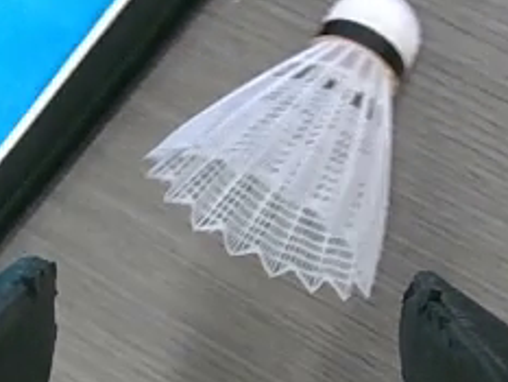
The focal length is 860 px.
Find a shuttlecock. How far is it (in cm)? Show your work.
Pixel: (299, 169)
Endpoints: (197, 113), (392, 150)
Apparent size = sqrt((392 - 197)^2 + (150 - 113)^2) = 198 px
Physical size ≈ 4.9 cm
Depth = focal length * physical size / apparent size = 860 * 4.9 / 198 = 21.3 cm
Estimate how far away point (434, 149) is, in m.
0.24
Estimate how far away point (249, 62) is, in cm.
24.9
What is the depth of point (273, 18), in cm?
25.0
